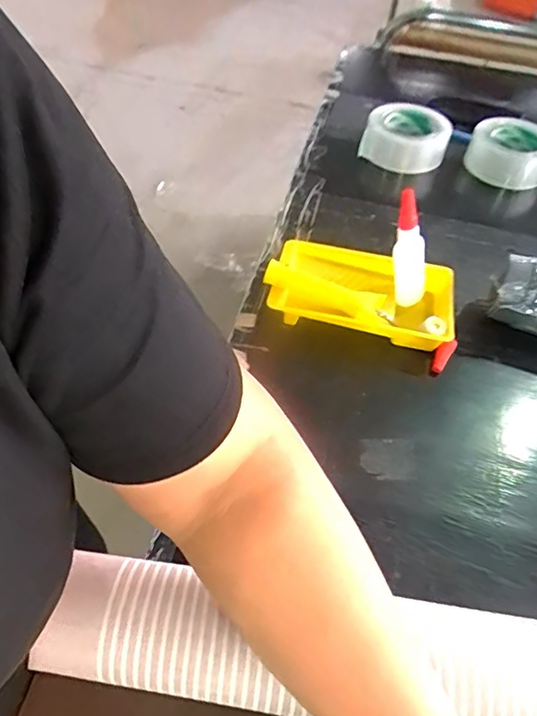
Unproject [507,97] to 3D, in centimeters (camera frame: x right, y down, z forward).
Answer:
(43.3, -47.1, 96.5)

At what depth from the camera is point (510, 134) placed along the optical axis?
0.83 m

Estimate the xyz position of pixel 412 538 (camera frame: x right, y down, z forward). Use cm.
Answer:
(12.5, 15.7, 45.3)

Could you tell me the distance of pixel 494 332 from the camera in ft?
2.05

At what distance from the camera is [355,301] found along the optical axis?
0.58 metres

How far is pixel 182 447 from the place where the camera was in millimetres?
247

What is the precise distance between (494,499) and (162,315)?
38.9cm

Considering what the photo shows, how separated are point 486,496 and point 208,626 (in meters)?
0.29

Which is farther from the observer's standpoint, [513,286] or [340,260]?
[340,260]

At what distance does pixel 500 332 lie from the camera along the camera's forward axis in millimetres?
619

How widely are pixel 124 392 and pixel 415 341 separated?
0.42 m

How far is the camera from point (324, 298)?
579 mm

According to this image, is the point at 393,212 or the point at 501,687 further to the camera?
the point at 393,212

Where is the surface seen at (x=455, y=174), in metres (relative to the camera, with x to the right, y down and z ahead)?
(0.301, -0.295, 0.856)

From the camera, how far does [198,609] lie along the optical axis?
33.2 centimetres

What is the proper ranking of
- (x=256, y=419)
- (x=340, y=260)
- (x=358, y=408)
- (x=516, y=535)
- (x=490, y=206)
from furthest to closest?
(x=490, y=206) > (x=340, y=260) > (x=358, y=408) > (x=516, y=535) > (x=256, y=419)

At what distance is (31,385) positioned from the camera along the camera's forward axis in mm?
193

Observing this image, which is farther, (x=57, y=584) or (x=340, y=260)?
(x=340, y=260)

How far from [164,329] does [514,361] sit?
0.48m

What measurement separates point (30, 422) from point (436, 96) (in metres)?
1.05

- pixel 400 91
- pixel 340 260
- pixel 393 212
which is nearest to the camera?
pixel 340 260

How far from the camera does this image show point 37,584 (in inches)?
9.07

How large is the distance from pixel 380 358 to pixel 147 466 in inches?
15.27
